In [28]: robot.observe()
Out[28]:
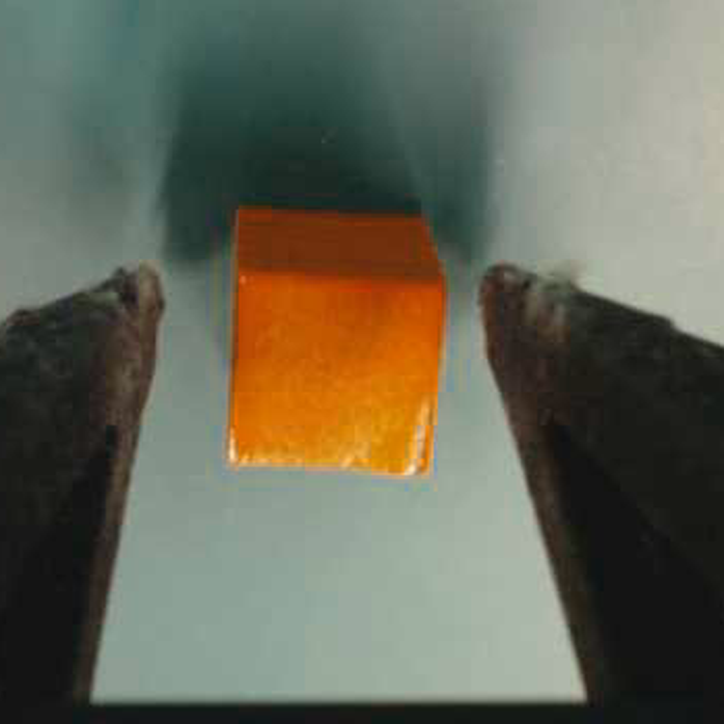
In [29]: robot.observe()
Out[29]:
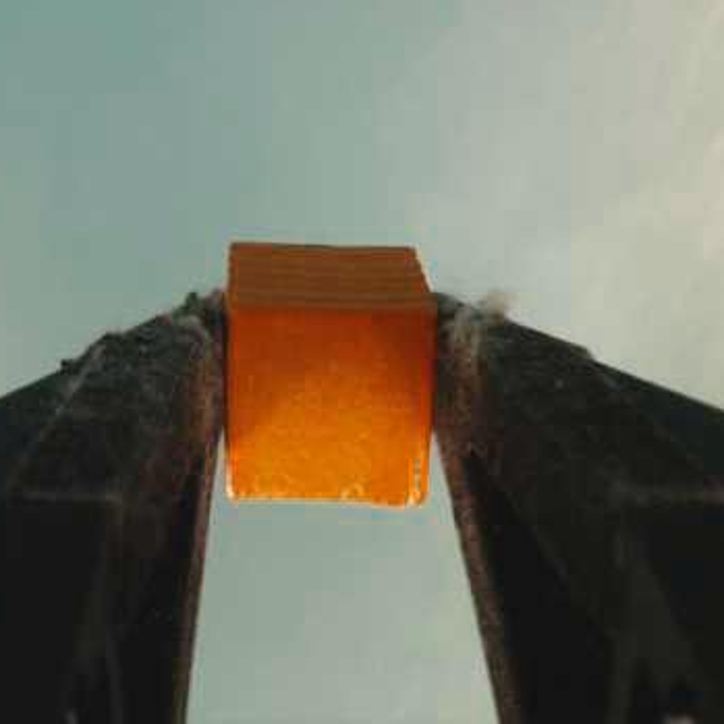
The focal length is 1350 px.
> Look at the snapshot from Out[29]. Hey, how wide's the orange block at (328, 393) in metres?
0.022
